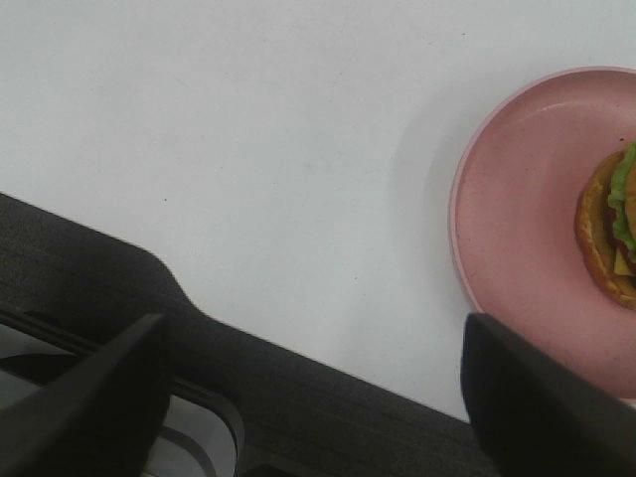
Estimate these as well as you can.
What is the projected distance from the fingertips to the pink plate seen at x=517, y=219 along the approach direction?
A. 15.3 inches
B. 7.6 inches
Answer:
B
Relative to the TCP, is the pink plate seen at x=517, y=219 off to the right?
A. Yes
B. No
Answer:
A
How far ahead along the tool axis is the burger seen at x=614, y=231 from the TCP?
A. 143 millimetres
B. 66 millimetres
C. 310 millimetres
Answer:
A
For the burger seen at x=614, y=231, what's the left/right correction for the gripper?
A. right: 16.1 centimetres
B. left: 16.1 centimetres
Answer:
A
